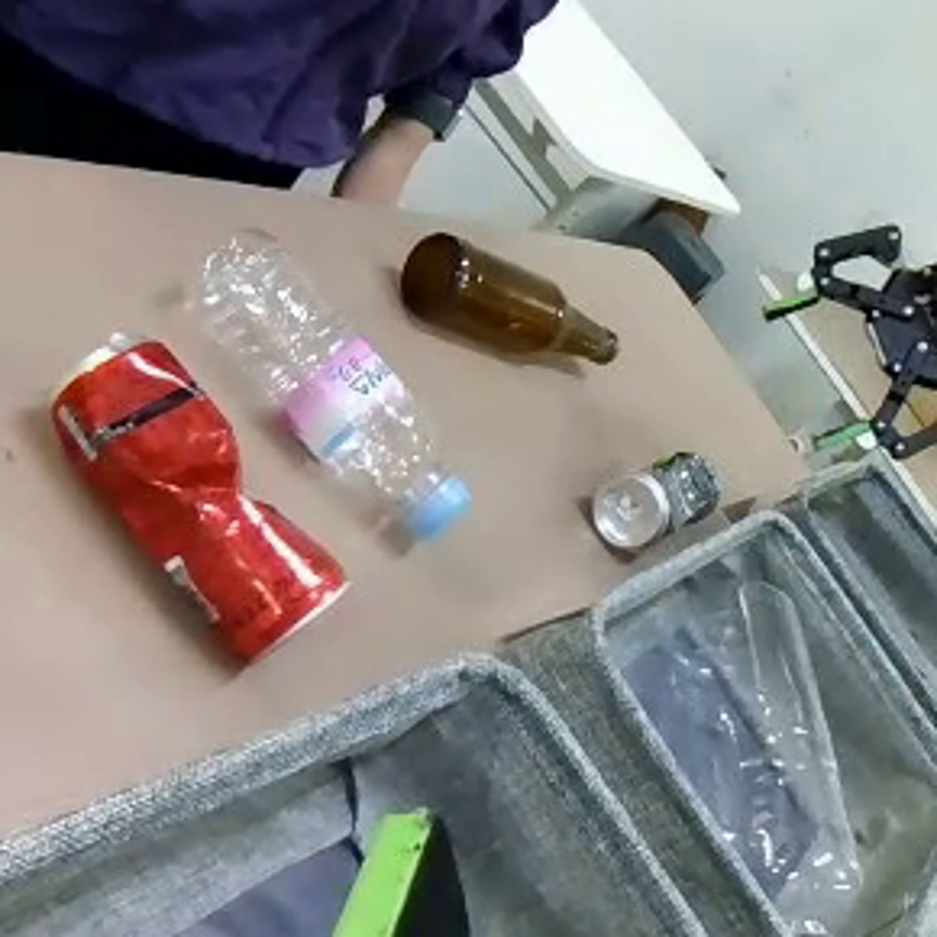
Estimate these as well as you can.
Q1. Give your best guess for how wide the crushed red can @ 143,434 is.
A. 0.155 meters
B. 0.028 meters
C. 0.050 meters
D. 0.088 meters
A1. C

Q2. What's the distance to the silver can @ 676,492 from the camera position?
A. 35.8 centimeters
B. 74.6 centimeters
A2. B

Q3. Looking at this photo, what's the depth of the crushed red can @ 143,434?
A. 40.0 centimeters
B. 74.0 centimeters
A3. A

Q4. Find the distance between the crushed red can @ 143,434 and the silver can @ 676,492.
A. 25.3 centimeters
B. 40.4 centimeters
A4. B

